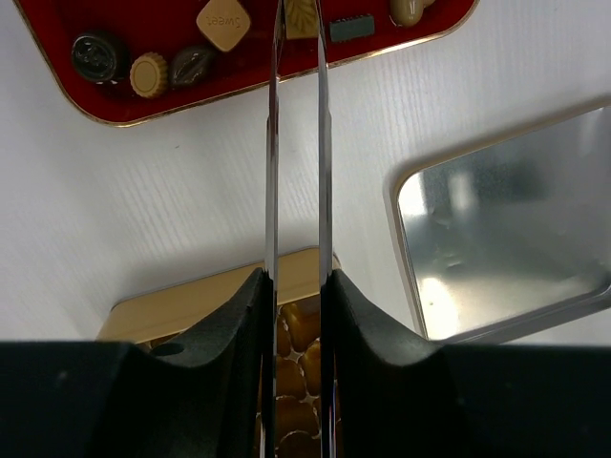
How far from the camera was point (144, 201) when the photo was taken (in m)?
0.252

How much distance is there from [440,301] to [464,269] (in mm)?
34

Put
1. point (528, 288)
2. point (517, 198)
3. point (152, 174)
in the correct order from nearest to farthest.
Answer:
point (152, 174)
point (517, 198)
point (528, 288)

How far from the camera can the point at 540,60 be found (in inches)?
9.58

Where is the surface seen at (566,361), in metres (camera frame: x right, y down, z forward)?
(0.024, 0.012, 0.034)

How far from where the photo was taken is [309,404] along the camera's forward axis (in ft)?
0.922

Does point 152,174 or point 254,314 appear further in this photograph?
point 152,174

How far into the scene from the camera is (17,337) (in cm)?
28.4

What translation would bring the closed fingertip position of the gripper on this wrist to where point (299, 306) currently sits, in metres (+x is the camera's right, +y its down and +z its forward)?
(-0.001, 0.032, 0.102)

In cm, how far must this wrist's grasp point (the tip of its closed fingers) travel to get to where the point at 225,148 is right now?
12.8

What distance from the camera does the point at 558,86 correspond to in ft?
0.827

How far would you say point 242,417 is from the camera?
0.075 metres

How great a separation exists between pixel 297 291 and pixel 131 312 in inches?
4.78

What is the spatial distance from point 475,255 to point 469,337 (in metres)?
0.081

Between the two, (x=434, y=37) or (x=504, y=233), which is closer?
(x=434, y=37)

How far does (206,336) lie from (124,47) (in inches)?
7.66

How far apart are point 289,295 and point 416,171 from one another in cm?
12.5

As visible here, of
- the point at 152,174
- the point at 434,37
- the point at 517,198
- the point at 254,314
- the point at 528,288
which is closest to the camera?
the point at 254,314

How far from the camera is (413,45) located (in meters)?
0.230

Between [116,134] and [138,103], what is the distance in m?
0.029

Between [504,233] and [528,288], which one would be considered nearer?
[504,233]

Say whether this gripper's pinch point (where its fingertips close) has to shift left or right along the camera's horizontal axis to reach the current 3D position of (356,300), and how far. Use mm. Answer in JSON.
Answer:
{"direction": "right", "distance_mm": 18}

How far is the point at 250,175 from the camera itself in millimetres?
253

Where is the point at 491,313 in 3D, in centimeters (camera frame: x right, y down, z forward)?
(16.4, 7.3, 33.1)

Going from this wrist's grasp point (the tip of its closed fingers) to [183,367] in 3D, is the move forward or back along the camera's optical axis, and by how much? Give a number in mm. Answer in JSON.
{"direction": "back", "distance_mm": 106}

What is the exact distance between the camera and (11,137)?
0.225 metres

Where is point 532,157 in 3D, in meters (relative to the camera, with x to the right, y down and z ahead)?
(0.165, -0.054, 0.272)
